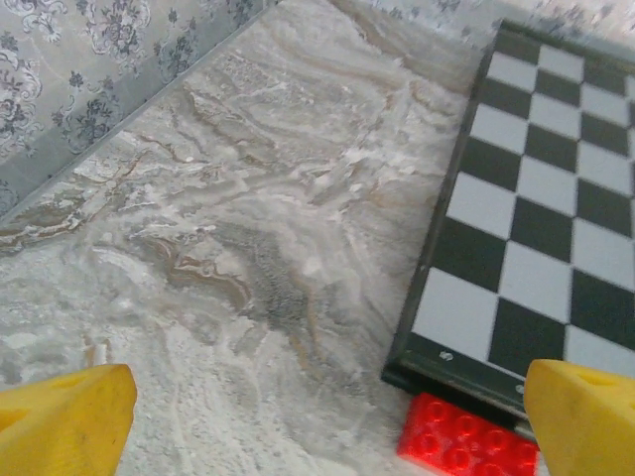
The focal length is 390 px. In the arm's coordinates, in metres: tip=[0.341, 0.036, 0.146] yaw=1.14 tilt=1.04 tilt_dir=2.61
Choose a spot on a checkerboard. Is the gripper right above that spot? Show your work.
Checkerboard: pixel (546, 218)
Spot straight below the gripper: (289, 444)
Error right in the picture ≈ 0.155 m
Error up in the picture ≈ 0.125 m
Picture right, in the arm's axes = (cos(yaw), sin(yaw)) = (cos(1.14), sin(1.14)) = (0.418, 0.909)
Picture up, in the arm's axes = (-sin(yaw), cos(yaw)) = (-0.909, 0.418)
Move = error right × picture right + error up × picture up = 0.155 × (0.418, 0.909) + 0.125 × (-0.909, 0.418) = (-0.049, 0.193) m
New position = tip + move = (0.341, 0.036) + (-0.049, 0.193) = (0.292, 0.229) m
Length of the move = √((-0.049)² + 0.193²) = 0.199 m
Lined up (within 0.02 m)? 0.199 ≥ 0.02, so no
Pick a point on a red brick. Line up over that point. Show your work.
Red brick: pixel (462, 436)
Spot straight below the gripper: (289, 444)
Error right in the picture ≈ 0.084 m
Error up in the picture ≈ 0.002 m
Picture right, in the arm's axes = (cos(yaw), sin(yaw)) = (cos(1.14), sin(1.14)) = (0.418, 0.909)
Picture up, in the arm's axes = (-sin(yaw), cos(yaw)) = (-0.909, 0.418)
Move = error right × picture right + error up × picture up = 0.084 × (0.418, 0.909) + 0.002 × (-0.909, 0.418) = (0.033, 0.077) m
New position = tip + move = (0.341, 0.036) + (0.033, 0.077) = (0.374, 0.113) m
Length of the move = √(0.033² + 0.077²) = 0.084 m
Lined up to begin with (within 0.02 m)? 0.084 ≥ 0.02, so no
